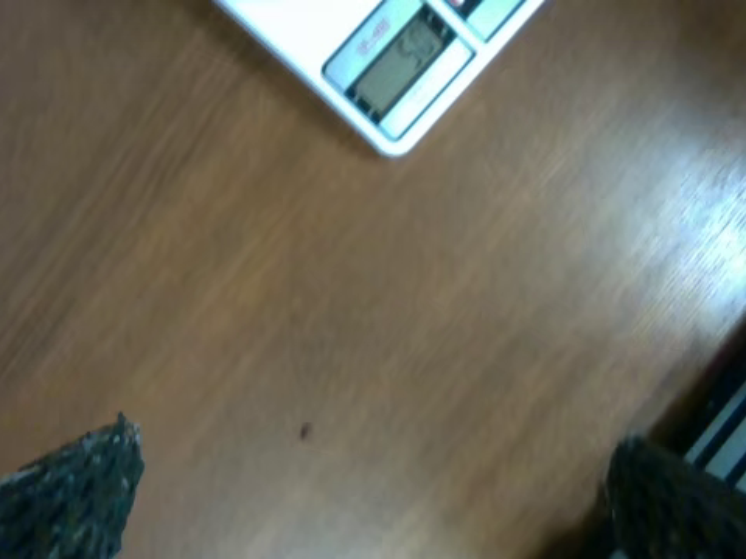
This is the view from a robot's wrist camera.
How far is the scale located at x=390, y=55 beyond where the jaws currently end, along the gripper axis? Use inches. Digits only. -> 8.8
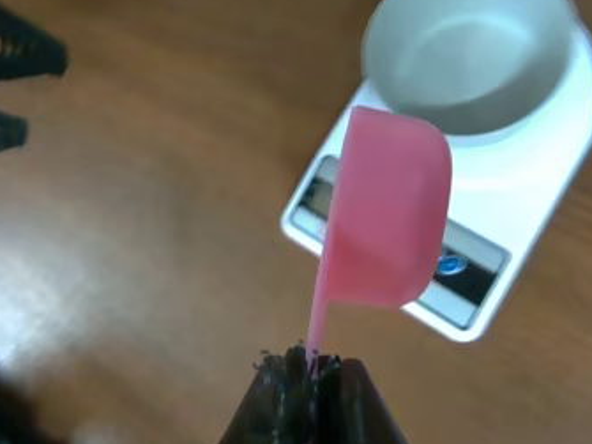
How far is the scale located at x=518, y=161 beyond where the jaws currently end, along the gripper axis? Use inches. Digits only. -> 9.9
